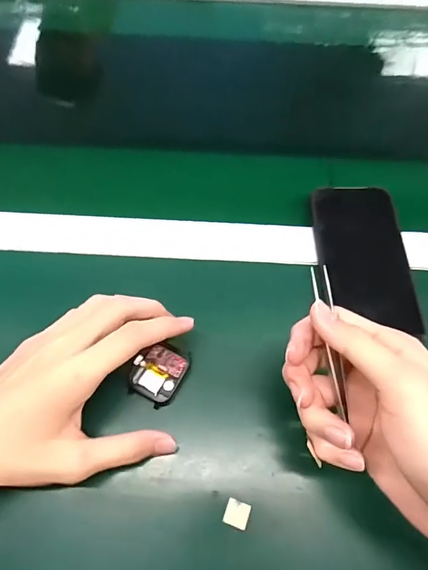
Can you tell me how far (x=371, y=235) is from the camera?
35.6cm

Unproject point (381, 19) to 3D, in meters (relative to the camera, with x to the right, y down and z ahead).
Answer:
(0.270, -0.427, 0.643)

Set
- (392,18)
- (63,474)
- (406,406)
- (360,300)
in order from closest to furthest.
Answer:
(406,406) → (63,474) → (360,300) → (392,18)

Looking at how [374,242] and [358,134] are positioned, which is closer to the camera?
[374,242]

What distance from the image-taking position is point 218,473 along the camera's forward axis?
28.2 centimetres

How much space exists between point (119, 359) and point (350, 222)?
9.17 inches

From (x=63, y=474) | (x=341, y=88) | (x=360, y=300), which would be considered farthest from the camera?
(x=341, y=88)

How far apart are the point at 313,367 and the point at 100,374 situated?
0.446 feet

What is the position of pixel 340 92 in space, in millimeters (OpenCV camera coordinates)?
(473, -721, 1499)

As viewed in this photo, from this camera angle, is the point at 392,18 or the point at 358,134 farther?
the point at 358,134

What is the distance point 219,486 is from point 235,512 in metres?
0.019

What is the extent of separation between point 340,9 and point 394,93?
37.32 inches

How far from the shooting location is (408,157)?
1.513 m

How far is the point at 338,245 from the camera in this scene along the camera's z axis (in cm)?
35.4

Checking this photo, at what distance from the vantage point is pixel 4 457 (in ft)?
0.811

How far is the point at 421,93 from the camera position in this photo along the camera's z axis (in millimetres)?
1368

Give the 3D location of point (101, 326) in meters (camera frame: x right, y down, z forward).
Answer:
(-0.076, 0.028, 0.271)

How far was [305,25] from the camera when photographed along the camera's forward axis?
0.658 meters

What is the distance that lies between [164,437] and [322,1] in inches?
25.66

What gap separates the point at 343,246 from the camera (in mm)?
353

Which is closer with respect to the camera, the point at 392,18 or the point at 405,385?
the point at 405,385

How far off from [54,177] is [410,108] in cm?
122.7

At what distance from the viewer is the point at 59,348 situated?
0.856ft
